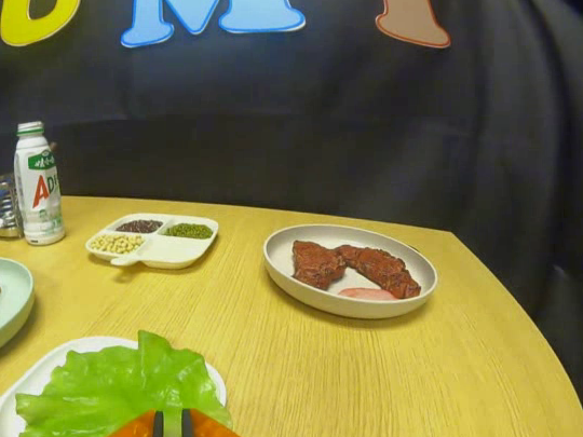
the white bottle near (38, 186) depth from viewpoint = 41 centimeters.
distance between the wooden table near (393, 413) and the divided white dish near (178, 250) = 33 centimeters.
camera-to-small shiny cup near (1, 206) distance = 43 centimeters.
